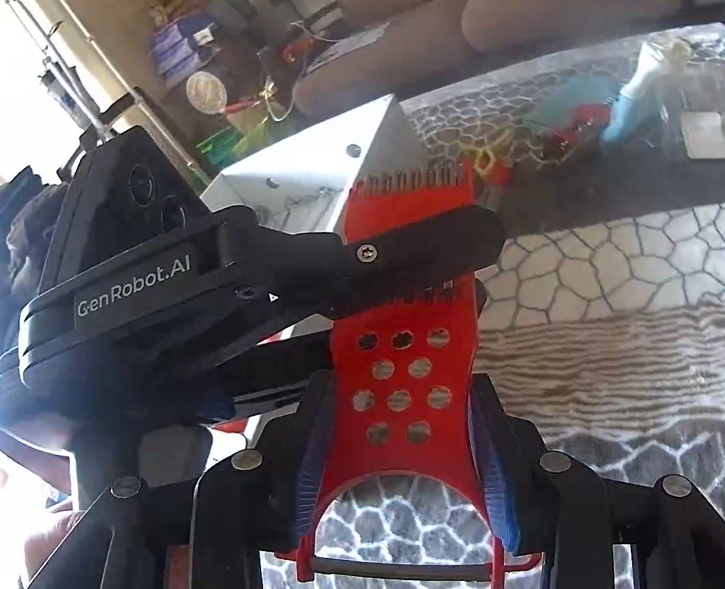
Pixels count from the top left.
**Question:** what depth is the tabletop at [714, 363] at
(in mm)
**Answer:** The camera is 182 mm from the tabletop at [714, 363].

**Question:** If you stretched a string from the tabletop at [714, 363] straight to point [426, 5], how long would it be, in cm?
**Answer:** I'd say 146.9 cm.

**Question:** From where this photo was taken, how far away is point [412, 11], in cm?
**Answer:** Somewhere near 121.4 cm.

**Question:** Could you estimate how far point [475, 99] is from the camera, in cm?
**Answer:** Estimated at 54.6 cm.

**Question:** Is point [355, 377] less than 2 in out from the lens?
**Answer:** no

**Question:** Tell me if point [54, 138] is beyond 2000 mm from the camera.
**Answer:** no

